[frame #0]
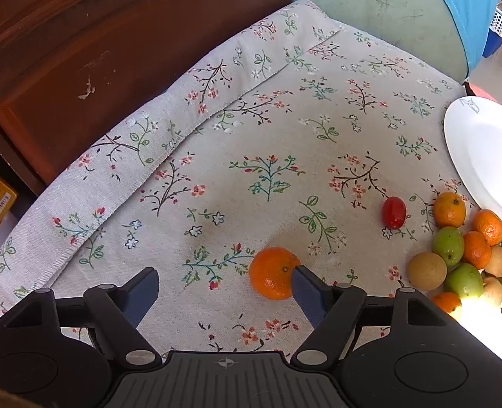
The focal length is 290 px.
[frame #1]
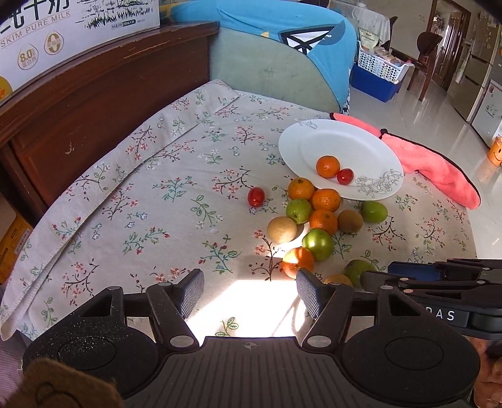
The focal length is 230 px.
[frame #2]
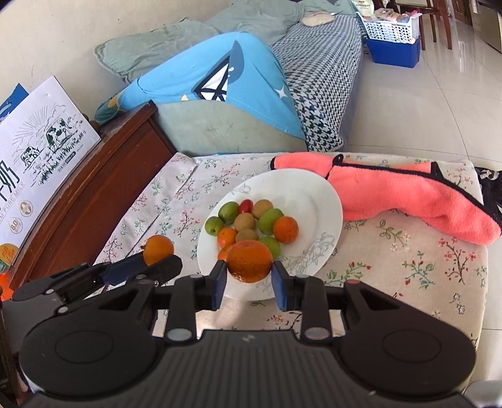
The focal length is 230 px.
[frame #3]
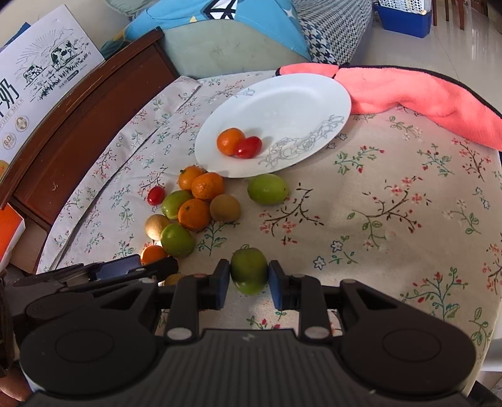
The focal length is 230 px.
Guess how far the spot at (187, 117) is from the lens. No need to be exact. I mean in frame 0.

I'd estimate 9 inches.

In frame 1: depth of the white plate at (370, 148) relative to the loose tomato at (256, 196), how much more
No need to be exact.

The white plate at (370, 148) is 4 inches farther back.

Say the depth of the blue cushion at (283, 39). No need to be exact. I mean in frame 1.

Somewhere near 15 inches.

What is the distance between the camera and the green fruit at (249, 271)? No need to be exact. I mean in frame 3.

About 5 inches.

